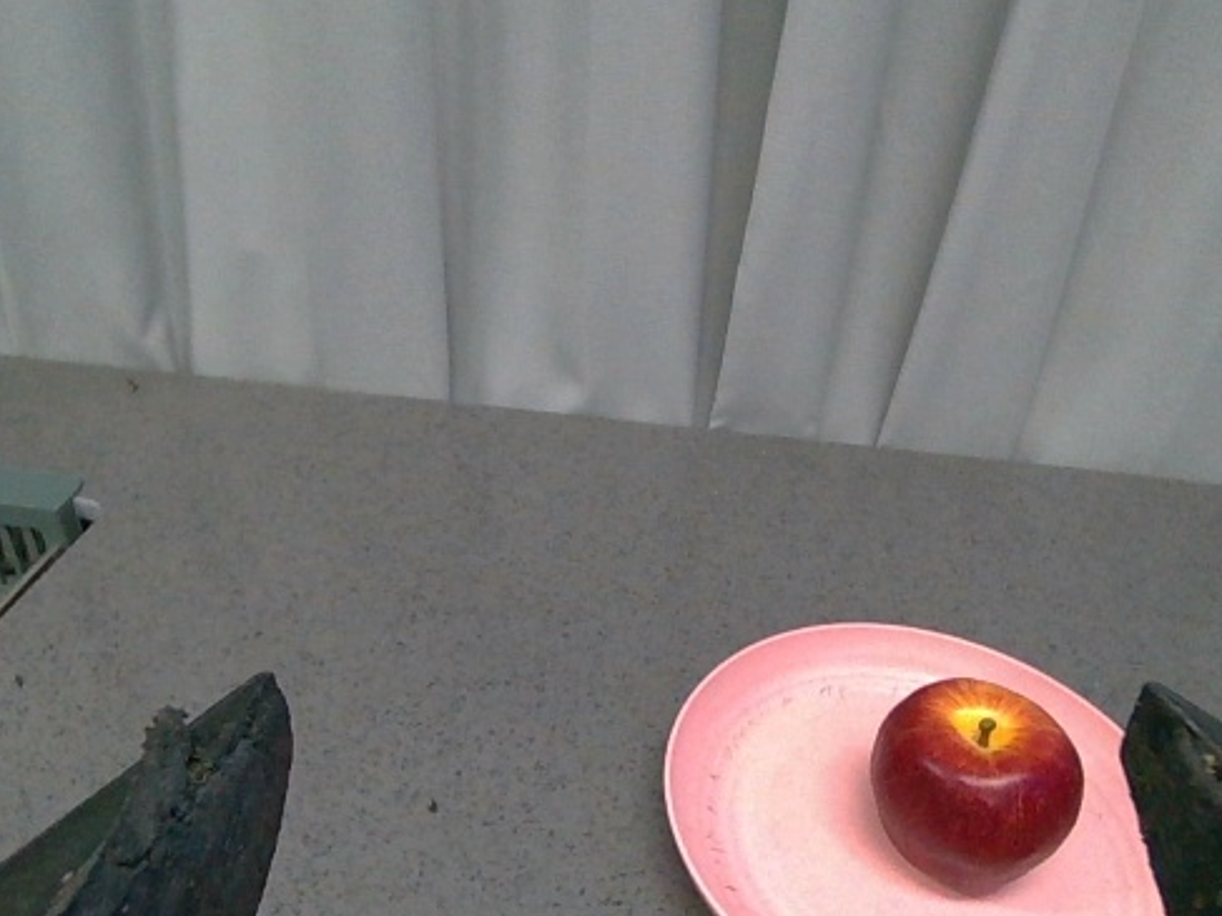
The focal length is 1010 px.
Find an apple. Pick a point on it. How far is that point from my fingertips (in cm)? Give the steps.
Where the fingertips would meet: pixel (707, 712), depth ≈ 10.2 cm
Apple: pixel (977, 779), depth ≈ 38.2 cm
Ahead = object depth − fingertip depth = 38.2 − 10.2 = 28.0 cm
Right of the fingertips ≈ 13.2 cm
Down from the fingertips ≈ 7.7 cm
Total distance = √(ahead² + right² + down²) = √(28.0² + 13.2² + 7.7²) = 31.9 cm
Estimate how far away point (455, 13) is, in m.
0.632
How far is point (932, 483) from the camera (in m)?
0.713
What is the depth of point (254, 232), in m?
0.719
